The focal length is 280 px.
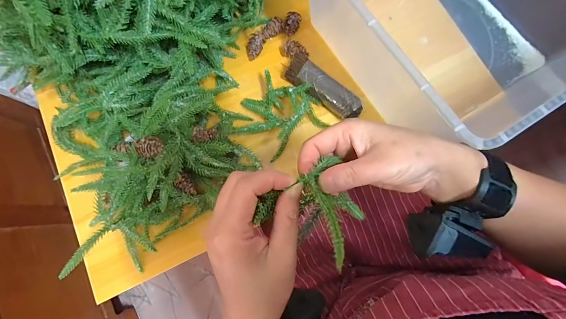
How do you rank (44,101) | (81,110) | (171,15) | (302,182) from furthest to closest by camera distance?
(44,101), (81,110), (171,15), (302,182)

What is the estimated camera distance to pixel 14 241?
55.7cm

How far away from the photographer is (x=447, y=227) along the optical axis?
0.756ft

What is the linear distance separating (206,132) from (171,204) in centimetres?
9.3

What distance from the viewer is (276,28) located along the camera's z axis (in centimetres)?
39.0

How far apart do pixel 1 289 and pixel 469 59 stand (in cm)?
85.2

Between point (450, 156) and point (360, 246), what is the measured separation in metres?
0.23

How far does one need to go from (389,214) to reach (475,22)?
0.31 meters

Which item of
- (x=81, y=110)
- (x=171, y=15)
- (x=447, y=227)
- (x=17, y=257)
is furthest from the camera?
(x=17, y=257)

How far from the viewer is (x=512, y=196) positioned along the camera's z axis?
23.0cm

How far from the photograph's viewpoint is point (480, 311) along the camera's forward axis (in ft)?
0.62

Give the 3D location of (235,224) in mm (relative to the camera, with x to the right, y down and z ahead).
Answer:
(-29, 40, 173)

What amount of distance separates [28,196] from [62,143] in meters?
0.44

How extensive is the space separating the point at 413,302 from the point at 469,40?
15.09 inches

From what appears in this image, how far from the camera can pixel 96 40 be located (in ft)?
0.97

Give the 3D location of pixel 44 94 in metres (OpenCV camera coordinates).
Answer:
(-0.341, -0.092, 0.394)

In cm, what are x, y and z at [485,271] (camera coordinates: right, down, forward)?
(26.2, 14.4, 36.8)

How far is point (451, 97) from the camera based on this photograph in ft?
1.33

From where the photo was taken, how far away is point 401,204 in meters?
0.38

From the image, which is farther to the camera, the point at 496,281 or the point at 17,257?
the point at 17,257

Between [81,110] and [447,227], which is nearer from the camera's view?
[447,227]

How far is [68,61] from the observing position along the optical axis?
31.0 cm
